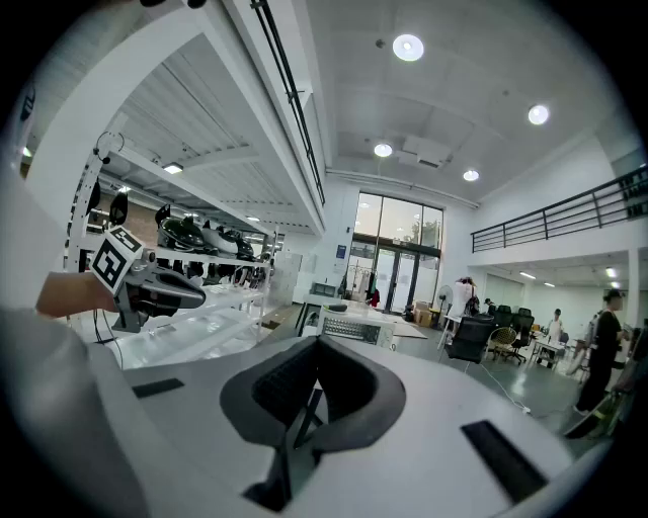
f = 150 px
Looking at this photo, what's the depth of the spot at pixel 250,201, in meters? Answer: 3.61
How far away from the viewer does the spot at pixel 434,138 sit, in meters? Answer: 3.17
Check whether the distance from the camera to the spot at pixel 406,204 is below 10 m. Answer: yes
